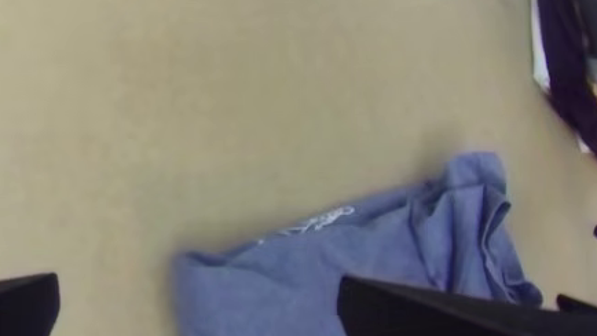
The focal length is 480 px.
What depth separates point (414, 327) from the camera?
8.2 centimetres

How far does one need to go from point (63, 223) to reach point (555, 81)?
581mm

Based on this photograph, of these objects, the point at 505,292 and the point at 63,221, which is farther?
the point at 505,292

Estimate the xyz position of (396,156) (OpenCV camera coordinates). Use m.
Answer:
(0.088, -0.010, 0.418)

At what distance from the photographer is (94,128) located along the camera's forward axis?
296 mm

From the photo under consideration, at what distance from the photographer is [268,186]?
350 mm

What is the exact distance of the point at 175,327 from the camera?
0.29 m

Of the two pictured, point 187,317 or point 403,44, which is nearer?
point 187,317

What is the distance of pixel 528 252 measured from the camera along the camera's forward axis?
0.49 meters

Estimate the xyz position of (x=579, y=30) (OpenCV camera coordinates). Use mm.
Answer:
(371, -169, 515)

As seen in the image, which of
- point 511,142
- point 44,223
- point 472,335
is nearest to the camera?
point 472,335

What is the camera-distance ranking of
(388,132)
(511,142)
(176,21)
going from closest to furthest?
1. (176,21)
2. (388,132)
3. (511,142)

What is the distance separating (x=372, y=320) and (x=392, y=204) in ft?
1.00

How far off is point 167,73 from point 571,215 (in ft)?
1.76

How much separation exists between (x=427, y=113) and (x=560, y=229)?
0.26 meters

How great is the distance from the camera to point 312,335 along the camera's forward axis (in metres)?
0.31

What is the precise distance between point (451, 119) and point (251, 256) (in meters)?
0.27

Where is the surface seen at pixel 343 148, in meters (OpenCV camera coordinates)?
(0.037, -0.016, 0.390)

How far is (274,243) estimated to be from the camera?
1.050 ft

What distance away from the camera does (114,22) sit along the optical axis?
12.52 inches

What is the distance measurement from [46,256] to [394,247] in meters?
0.26

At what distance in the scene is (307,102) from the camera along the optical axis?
38.3 cm
